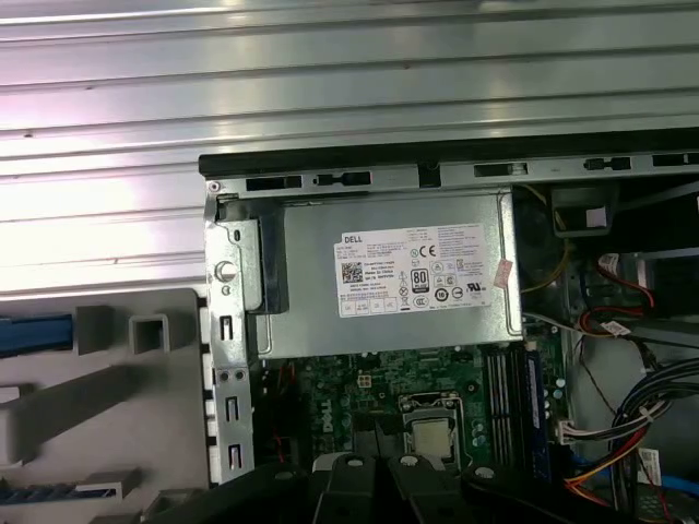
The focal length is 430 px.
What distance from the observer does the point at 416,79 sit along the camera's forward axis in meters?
0.387

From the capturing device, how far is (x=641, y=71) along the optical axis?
0.393 meters

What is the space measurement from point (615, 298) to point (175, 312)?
0.359m

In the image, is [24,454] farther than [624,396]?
No

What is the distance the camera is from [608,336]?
1.133 feet

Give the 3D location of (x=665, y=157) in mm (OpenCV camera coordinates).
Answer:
(163, -57, 219)

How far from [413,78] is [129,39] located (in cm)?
25.6

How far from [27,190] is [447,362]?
39.3cm

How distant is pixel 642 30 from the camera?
0.395 meters

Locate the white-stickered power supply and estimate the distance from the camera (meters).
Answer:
(382, 274), 0.220 meters

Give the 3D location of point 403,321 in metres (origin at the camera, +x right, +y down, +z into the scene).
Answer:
(0.028, 0.027, 0.219)

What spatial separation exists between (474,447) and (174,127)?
37.6cm

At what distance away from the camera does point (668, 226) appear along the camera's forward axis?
274 mm

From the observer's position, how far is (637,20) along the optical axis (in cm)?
39.5

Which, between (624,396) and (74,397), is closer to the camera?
(74,397)

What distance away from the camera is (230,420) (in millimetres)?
202

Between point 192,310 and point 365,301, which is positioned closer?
point 365,301

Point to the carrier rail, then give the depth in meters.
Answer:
(33, 333), 0.288 meters

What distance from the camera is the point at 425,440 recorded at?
35.1 cm
